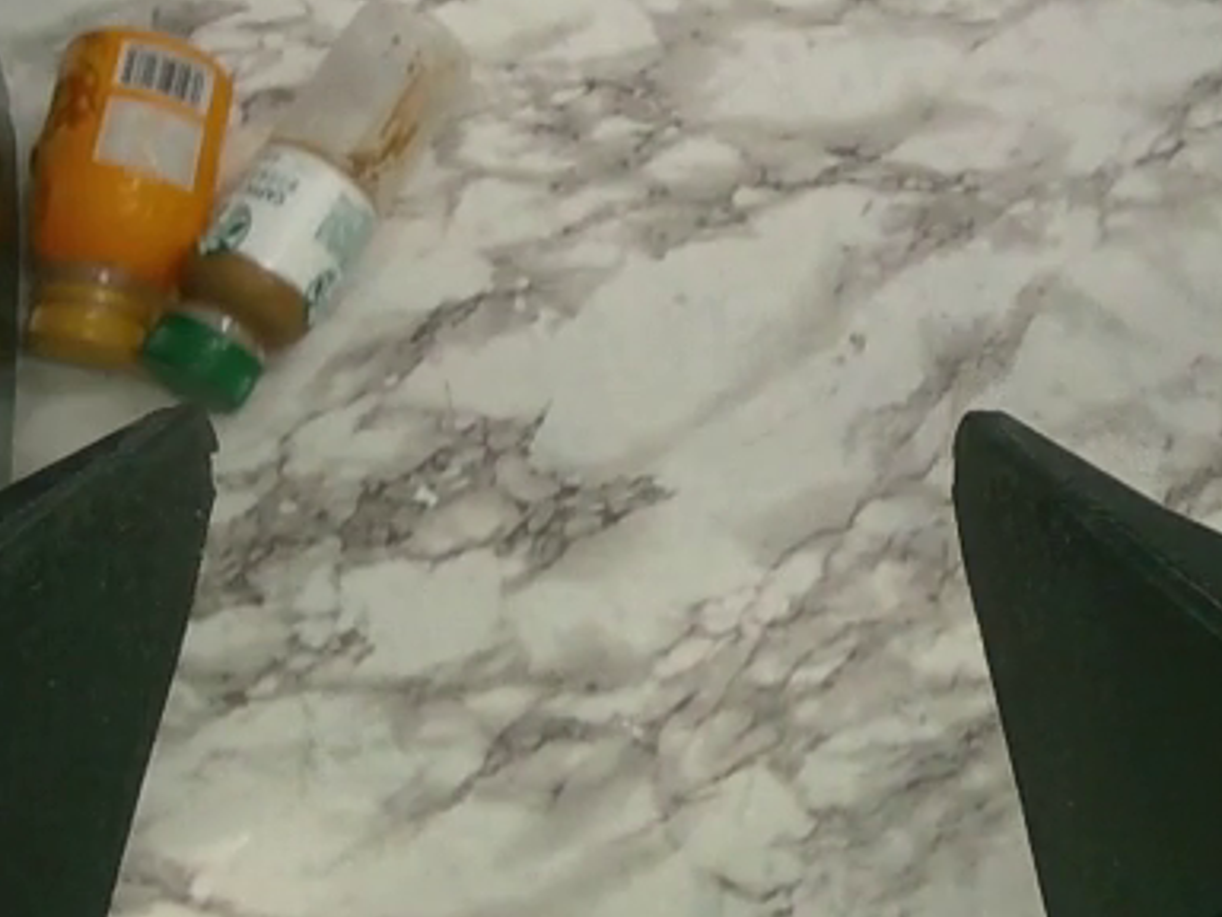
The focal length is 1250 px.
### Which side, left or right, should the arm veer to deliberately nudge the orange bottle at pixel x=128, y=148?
Left

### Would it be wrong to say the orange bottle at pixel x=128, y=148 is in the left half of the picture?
No

